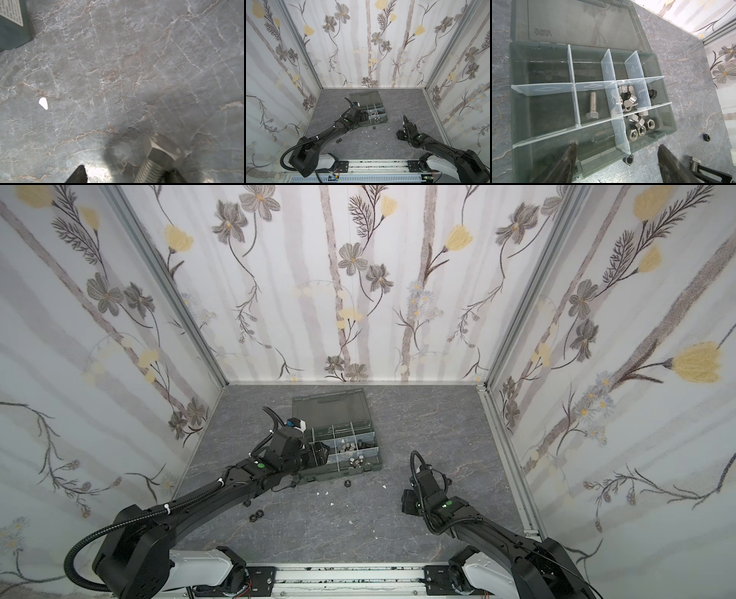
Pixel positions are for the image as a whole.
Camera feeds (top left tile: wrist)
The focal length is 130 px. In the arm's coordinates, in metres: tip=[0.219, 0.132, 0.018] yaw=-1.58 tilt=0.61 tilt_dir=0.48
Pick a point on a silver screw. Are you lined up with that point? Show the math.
Silver screw: at (147, 179)
Going straight down, the gripper lands at: (128, 165)
Error right in the picture: about 0.018 m
Error up in the picture: about -0.001 m
Picture right, in the arm's axes = (cos(yaw), sin(yaw)) = (cos(-1.58), sin(-1.58)) = (-0.009, -1.000)
Picture up, in the arm's axes = (-sin(yaw), cos(yaw)) = (1.000, -0.009)
Move = error right * picture right + error up * picture up = 0.018 * (-0.009, -1.000) + (-0.001) * (1.000, -0.009) = (-0.001, -0.018) m
Goal = tip + move = (0.219, 0.132) + (-0.001, -0.018) = (0.218, 0.114) m
Distance to move = sqrt((-0.001)^2 + (-0.018)^2) = 0.018 m
Lined up (within 0.02 m)? 0.018 < 0.02, so yes
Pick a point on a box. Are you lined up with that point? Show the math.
Box: at (3, 26)
Going straight down, the gripper lands at: (128, 165)
Error right in the picture: about -0.092 m
Error up in the picture: about 0.103 m
Picture right, in the arm's axes = (cos(yaw), sin(yaw)) = (cos(-1.58), sin(-1.58)) = (-0.009, -1.000)
Picture up, in the arm's axes = (-sin(yaw), cos(yaw)) = (1.000, -0.009)
Move = error right * picture right + error up * picture up = -0.092 * (-0.009, -1.000) + 0.103 * (1.000, -0.009) = (0.104, 0.091) m
Goal = tip + move = (0.219, 0.132) + (0.104, 0.091) = (0.323, 0.223) m
Distance to move = sqrt(0.104^2 + 0.091^2) = 0.138 m
Lined up (within 0.02 m)? 0.138 >= 0.02, so no
